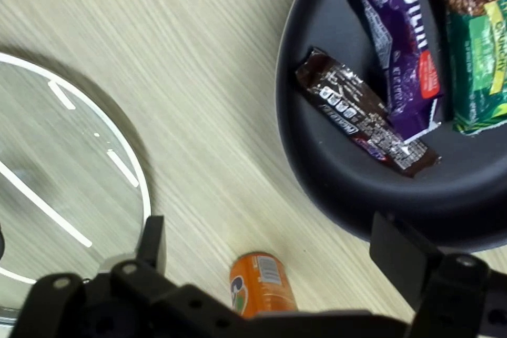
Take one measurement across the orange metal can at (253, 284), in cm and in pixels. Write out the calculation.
Real size ≈ 5.3 cm
Opposite edges: (230, 288), (287, 279)
Apparent size = √((287 - 230)² + (288 - 279)²) = 58 px
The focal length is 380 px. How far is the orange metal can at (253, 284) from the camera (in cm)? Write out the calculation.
Depth = focal length · real size / apparent size = 380 · 5.3 / 58 = 34.7 cm
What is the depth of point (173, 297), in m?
0.093
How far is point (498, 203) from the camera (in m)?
0.324
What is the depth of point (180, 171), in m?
0.345
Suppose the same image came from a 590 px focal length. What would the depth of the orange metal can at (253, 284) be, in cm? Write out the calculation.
Depth = focal length · real size / apparent size = 590 · 5.3 / 58 = 53.9 cm
